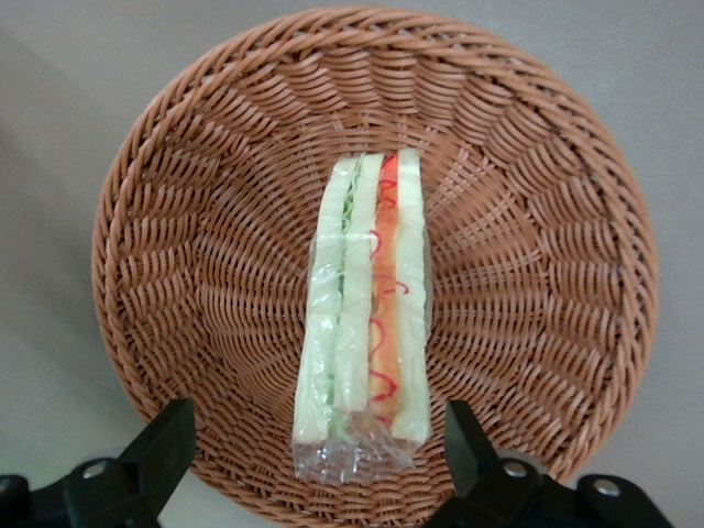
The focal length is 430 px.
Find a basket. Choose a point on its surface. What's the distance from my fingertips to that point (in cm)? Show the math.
Where the fingertips would meet: at (323, 406), depth ≈ 16.3 cm
Basket: at (209, 275), depth ≈ 27.2 cm
Forward = object depth - fingertip depth = 27.2 - 16.3 = 10.9 cm
Right of the fingertips ≈ -8.1 cm
Down from the fingertips ≈ -4.9 cm
Straight-line distance = √(forward² + right² + down²) = √(10.9² + (-8.1)² + (-4.9)²) = 14.4 cm
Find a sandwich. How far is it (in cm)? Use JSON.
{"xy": [369, 319], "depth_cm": 16.7}
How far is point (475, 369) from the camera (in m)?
0.262
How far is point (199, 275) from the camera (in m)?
0.277
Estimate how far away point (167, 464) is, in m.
0.126
